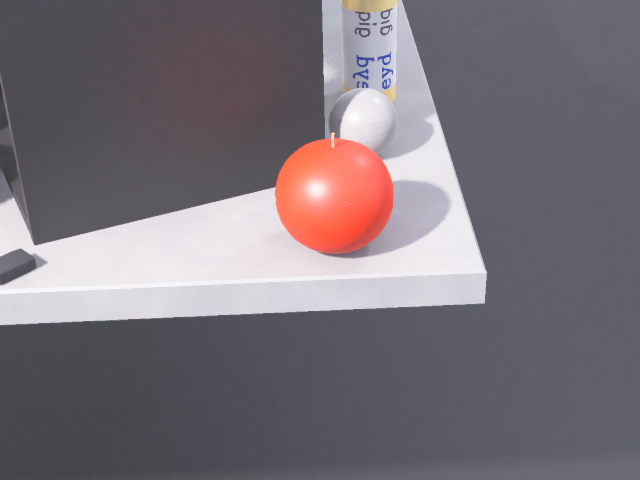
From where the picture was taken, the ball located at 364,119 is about 84.7 centimetres away.
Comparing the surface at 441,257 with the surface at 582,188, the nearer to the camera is the surface at 441,257.
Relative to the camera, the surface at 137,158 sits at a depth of 78.3 centimetres.
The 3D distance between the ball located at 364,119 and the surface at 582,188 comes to 133.0 centimetres.
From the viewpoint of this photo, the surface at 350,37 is 93.8 centimetres away.
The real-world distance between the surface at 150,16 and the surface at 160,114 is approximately 7.4 centimetres.
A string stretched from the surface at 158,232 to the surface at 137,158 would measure 5.6 centimetres.
